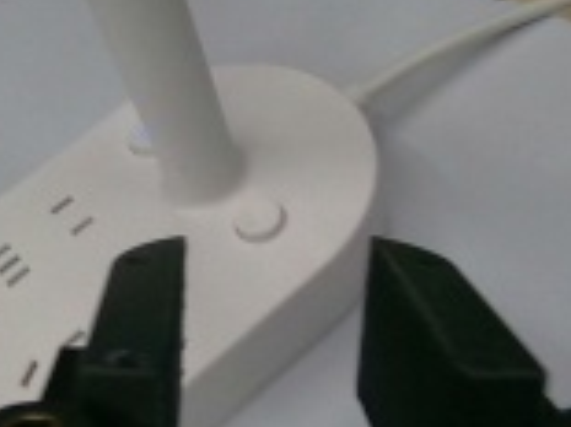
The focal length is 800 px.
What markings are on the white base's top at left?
Short, dark, narrow slots

Along the viewing direction, how far away is point column 1, row 167? Roughly is fine.
31 centimeters

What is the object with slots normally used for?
Plugging in electrical devices

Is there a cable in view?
Yes, a white cable runs toward the top right.

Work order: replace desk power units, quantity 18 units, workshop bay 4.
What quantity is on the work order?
18 units

